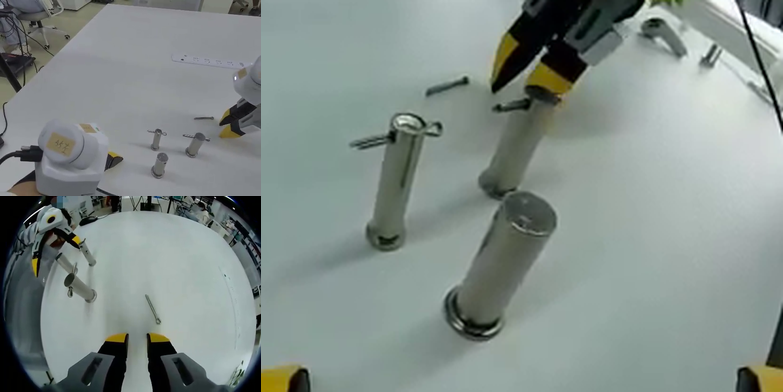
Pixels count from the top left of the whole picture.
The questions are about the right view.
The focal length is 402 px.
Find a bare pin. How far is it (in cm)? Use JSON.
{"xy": [500, 268], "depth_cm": 13.5}
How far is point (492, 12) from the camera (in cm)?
50.7
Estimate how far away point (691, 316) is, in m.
0.217
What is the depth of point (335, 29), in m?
0.315
